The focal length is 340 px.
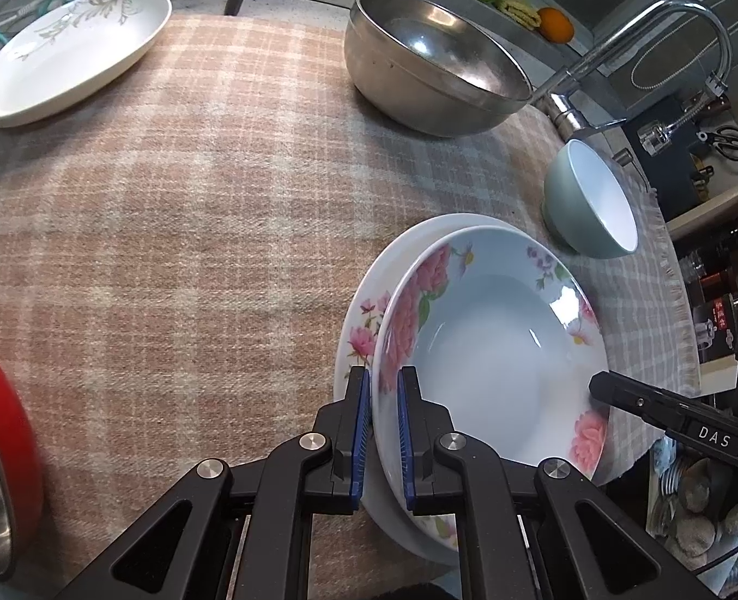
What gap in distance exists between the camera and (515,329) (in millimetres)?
191

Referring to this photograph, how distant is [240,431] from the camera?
0.442 ft

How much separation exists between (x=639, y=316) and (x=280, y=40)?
0.483 meters

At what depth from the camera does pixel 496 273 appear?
18.1 cm

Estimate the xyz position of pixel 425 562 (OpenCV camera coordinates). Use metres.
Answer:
(0.030, 0.151, 0.146)

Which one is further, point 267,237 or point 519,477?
point 267,237

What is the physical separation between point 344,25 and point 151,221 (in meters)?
0.335

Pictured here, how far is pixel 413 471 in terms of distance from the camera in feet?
0.236

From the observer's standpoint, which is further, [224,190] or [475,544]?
[224,190]

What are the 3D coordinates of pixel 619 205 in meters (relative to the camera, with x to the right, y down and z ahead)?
(0.241, -0.090, 0.247)

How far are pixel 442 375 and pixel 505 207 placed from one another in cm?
14.8

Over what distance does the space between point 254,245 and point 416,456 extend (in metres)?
0.127

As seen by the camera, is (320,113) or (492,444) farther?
(320,113)

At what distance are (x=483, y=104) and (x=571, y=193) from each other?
0.331 feet

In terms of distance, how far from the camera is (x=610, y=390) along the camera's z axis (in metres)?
0.166

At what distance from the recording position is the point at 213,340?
0.463ft

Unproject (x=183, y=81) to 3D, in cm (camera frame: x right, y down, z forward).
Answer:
(-12.7, -14.4, 16.3)

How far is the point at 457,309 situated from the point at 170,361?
0.145 meters

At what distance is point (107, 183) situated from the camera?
0.132m

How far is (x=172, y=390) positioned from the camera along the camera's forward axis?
12.8 cm

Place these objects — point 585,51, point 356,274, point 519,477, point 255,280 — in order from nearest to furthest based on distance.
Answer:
point 519,477, point 255,280, point 356,274, point 585,51

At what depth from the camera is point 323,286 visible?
6.66 inches

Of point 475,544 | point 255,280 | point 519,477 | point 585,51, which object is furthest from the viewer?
point 585,51
